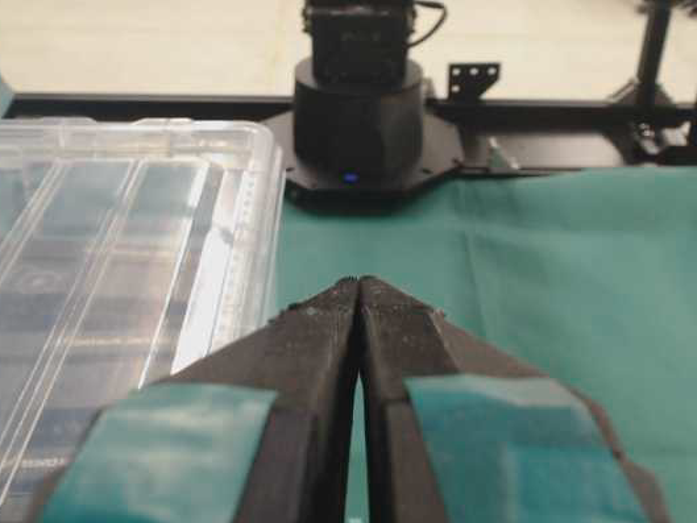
**How much larger is the depth of pixel (642, 285) than that of the lid seen at (84, 299)?
Options: 17.9 cm | 8.6 cm**
17.9 cm

**How much larger is the depth of pixel (273, 65) than that of pixel (104, 245)?
Options: 223.8 cm | 58.4 cm | 114.4 cm | 438.1 cm**
223.8 cm

**How much larger is the depth of pixel (623, 133) than that of pixel (212, 260)?
Options: 32.6 cm | 18.1 cm**
32.6 cm

**Nearer to camera: pixel (253, 28), or pixel (385, 40)?
Options: pixel (385, 40) | pixel (253, 28)**
pixel (385, 40)

**What's the length of the vector from pixel (642, 285) to the lid seen at (84, 299)?
Options: 20.7 cm | 40.1 cm | 10.6 cm | 78.0 cm**
40.1 cm

**Not the pixel distance, the real one: how far is pixel (104, 245) from pixel (253, 28)?
Options: 130.0 cm | 266.8 cm | 30.9 cm | 63.3 cm**
266.8 cm

**How much distance lies between pixel (623, 133) and pixel (273, 65), point to point?
Options: 205.5 cm | 1524.8 cm | 781.8 cm | 400.8 cm**
205.5 cm

